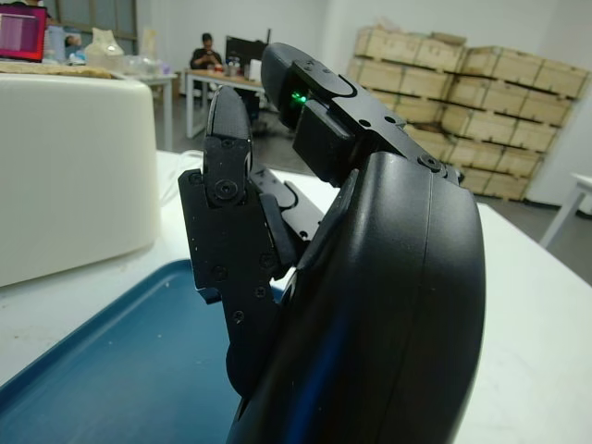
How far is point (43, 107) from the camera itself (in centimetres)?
19.0

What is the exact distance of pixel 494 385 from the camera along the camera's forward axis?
0.756 ft

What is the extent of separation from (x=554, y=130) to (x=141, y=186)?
2.83 m

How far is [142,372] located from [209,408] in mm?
52

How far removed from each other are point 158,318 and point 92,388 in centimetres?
6.1

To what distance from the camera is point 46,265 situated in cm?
23.9

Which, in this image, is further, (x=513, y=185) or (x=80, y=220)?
(x=513, y=185)

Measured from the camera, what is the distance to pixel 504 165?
87.16 inches

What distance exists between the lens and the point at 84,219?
241 mm

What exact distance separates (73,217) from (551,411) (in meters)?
0.43

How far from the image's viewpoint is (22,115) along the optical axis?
0.18 metres

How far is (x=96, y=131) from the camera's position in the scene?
0.21 metres

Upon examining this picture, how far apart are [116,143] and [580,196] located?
5.092 feet

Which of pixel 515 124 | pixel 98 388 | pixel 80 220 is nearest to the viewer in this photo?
pixel 98 388

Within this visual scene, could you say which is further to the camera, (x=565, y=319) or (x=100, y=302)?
(x=565, y=319)

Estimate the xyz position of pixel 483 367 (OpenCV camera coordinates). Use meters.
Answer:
(0.173, 0.132, 0.245)

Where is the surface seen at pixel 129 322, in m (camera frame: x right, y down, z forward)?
(-0.124, 0.081, 0.216)

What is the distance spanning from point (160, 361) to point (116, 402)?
34 mm

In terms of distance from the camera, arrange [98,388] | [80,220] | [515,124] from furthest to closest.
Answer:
[515,124]
[80,220]
[98,388]

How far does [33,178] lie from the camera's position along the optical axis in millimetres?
206

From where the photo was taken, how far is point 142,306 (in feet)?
0.76

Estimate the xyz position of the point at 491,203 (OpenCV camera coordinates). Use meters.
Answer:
(1.689, -0.131, 2.304)

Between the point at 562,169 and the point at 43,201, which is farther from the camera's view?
the point at 562,169
